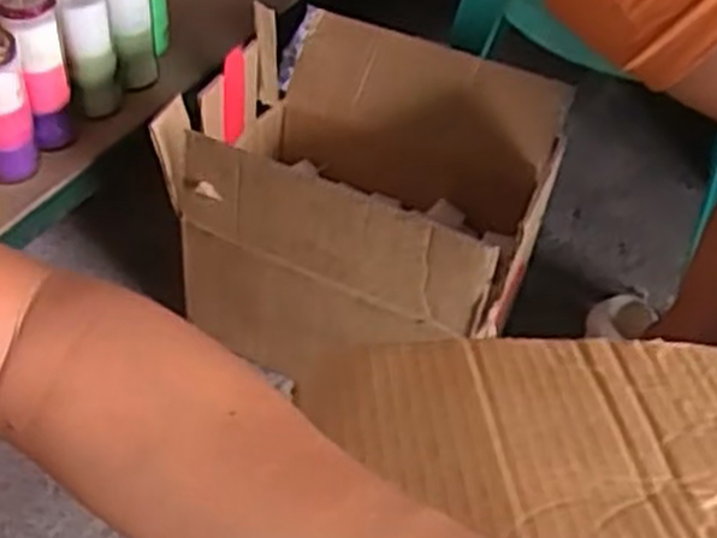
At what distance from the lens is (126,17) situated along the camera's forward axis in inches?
50.04

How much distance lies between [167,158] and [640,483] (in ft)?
2.538

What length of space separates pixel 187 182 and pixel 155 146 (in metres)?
0.054

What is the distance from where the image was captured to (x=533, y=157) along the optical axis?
3.903ft

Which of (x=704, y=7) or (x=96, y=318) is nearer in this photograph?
(x=96, y=318)

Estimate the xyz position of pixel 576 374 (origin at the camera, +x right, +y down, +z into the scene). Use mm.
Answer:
(97, 47, 439)

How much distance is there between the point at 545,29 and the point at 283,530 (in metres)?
0.932

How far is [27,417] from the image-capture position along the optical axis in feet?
1.109

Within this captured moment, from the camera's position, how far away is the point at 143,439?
321 mm

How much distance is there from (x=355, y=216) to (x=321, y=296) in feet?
0.419

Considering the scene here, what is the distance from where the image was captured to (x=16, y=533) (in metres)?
1.069

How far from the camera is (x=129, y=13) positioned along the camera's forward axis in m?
1.265

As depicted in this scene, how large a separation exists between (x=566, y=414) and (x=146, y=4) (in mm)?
1023

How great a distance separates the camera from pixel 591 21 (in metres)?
1.041

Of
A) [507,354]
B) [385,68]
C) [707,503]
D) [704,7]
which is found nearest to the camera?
[707,503]

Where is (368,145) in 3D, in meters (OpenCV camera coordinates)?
(0.012, -0.166, 1.262)

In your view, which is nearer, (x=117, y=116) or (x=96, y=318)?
(x=96, y=318)

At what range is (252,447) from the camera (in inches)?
12.58

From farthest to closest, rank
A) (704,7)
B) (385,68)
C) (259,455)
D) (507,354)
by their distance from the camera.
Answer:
(385,68), (704,7), (507,354), (259,455)

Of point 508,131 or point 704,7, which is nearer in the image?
point 704,7

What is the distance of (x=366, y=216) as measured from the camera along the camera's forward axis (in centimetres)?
97.9

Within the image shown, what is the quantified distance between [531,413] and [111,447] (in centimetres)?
18.0

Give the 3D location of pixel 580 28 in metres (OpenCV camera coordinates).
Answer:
(0.245, -0.268, 1.063)
